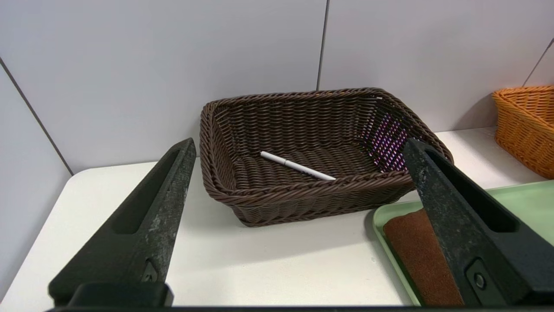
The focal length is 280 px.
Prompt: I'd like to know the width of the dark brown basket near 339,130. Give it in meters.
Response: My estimate is 0.189 meters.

